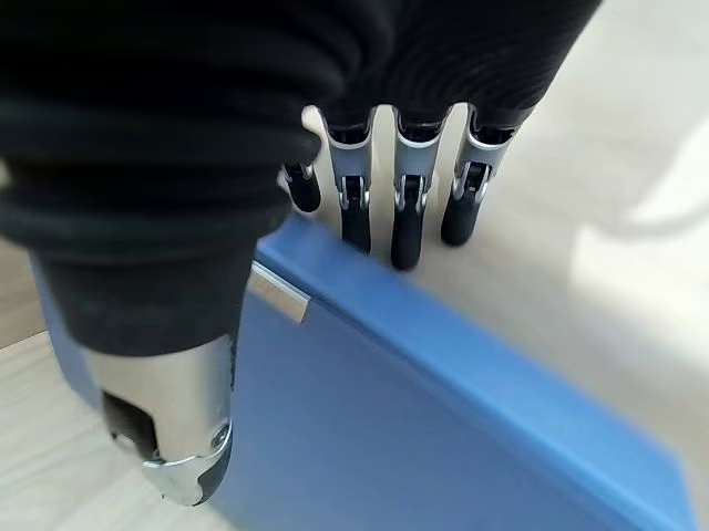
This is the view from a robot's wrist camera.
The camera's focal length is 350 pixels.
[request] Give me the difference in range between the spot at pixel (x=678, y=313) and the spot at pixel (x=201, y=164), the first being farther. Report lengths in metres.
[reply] Approximately 0.105 m
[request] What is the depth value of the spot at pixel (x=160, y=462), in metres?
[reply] Approximately 0.079 m
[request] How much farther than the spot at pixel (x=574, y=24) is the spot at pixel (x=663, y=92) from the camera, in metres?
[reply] Approximately 0.061 m
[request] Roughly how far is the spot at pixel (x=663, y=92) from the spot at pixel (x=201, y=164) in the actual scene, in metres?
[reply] Approximately 0.173 m
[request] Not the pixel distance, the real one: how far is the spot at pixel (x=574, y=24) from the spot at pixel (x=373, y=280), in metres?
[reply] Approximately 0.087 m
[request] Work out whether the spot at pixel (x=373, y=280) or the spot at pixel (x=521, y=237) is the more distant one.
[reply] The spot at pixel (x=521, y=237)
